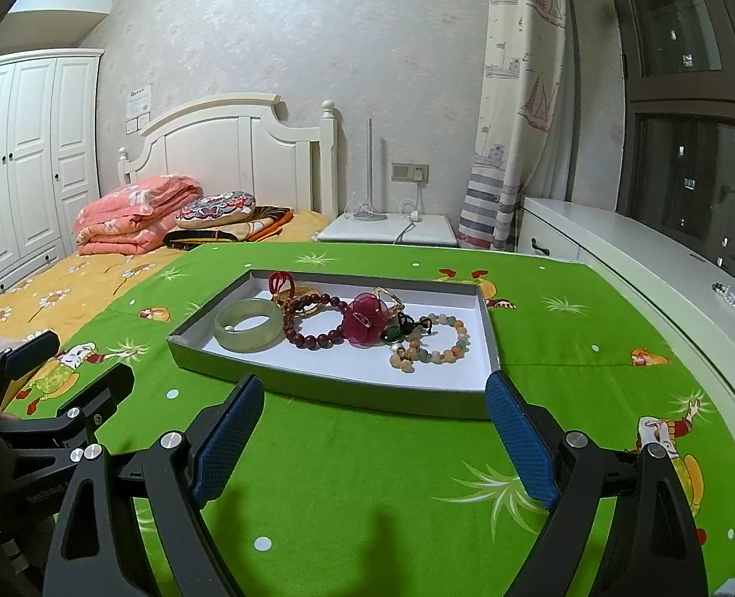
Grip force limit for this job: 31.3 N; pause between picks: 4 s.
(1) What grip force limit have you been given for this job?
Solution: 31.3 N
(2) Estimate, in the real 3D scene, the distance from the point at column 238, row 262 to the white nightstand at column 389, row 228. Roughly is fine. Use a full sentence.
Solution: The segment joining the point at column 238, row 262 and the white nightstand at column 389, row 228 has a length of 32 inches.
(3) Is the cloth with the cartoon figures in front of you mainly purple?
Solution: No, it's mainly green.
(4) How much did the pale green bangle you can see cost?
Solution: I can't tell what the bangle cost from a photo.
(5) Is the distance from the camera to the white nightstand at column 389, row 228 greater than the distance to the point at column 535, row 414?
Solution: yes
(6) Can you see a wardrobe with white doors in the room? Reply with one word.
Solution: Yes
